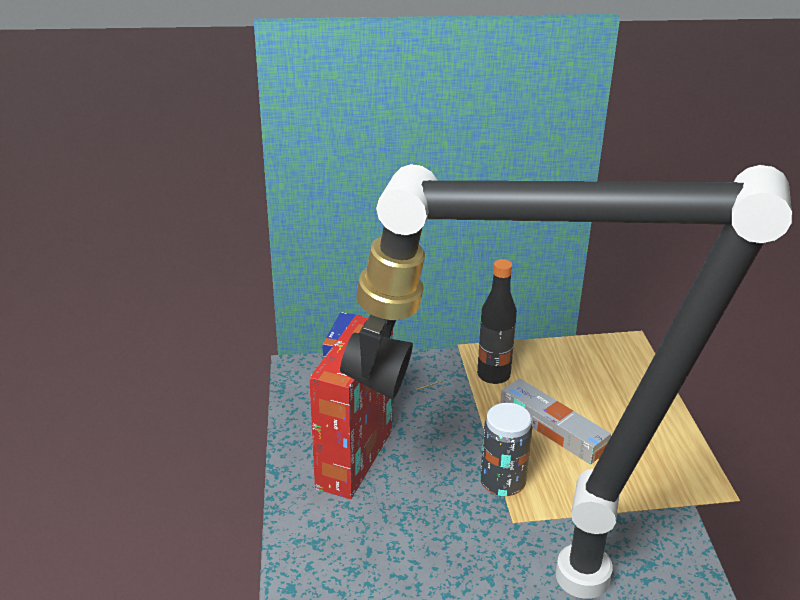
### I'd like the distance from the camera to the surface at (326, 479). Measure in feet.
4.9

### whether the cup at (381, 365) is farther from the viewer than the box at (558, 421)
No.

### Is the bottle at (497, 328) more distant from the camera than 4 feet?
Yes.

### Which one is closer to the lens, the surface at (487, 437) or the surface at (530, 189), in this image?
surface at (530, 189)

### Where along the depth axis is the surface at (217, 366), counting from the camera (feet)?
10.4

